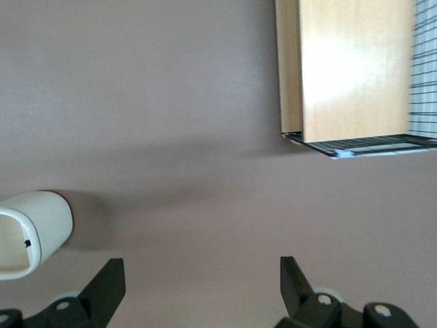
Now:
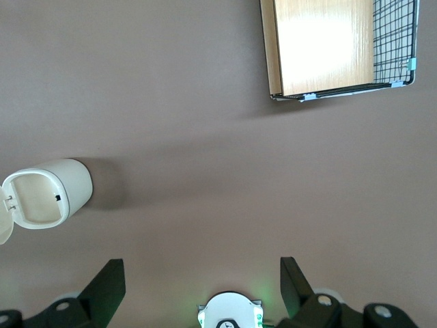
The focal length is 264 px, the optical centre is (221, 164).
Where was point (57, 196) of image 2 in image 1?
[27, 241]
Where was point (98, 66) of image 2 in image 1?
[89, 89]
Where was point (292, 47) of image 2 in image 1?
[318, 88]
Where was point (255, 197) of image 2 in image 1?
[257, 243]
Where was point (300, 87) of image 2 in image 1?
[323, 133]
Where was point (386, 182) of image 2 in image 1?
[402, 233]
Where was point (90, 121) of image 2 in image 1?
[75, 150]
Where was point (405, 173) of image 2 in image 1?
[423, 224]
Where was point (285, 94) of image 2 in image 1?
[305, 139]
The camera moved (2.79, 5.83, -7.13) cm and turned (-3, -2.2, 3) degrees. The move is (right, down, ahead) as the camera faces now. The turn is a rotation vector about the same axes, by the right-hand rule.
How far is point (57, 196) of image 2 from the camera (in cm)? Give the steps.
Same point in image 1: (27, 241)
Lens distortion: small
With the camera's turn undone = (27, 241) rotated by (3, 2.2, -3) degrees = (49, 234)
Parallax in y = 234 - 196 = 38 px
Pixels from centre = 234 - 164 = 70 px
Depth = (focal length * move down - pixels from centre * move ahead) / parallax = (264 * 5.83 - 70 * (-7.13)) / 38 = (1539.12 - (-499.1)) / 38 = 2038.22 / 38 = 53.6 cm
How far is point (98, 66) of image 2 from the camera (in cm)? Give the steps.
Same point in image 1: (89, 89)
Lens distortion: small
With the camera's turn undone = (89, 89) rotated by (3, 2.2, -3) degrees = (95, 82)
Parallax in y = 82 - 66 = 16 px
Pixels from centre = 82 - 164 = -82 px
Depth = (focal length * move down - pixels from centre * move ahead) / parallax = (264 * 5.83 - (-82) * (-7.13)) / 16 = (1539.12 - 584.66) / 16 = 954.46 / 16 = 59.7 cm
